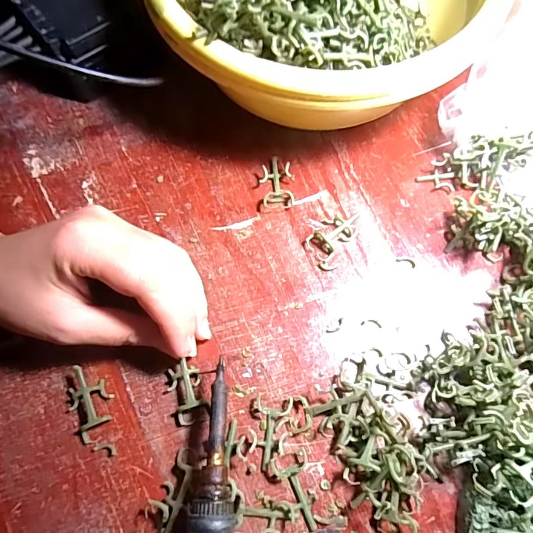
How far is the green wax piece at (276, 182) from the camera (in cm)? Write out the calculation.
Edges: (273, 156), (278, 204)
True size ≈ 3.4 cm
Apparent size = sqrt((278 - 273)^2 + (204 - 156)^2) = 48 px
Focal length ≈ 420 px
Distance = focal length * true size / apparent size = 420 * 3.4 / 48 = 29.8 cm
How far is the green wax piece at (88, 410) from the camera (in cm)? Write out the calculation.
Edges: (75, 365), (86, 444)
True size ≈ 4.7 cm
Apparent size = sqrt((86 - 75)^2 + (444 - 365)^2) = 80 px
Distance = focal length * true size / apparent size = 420 * 4.7 / 80 = 24.7 cm
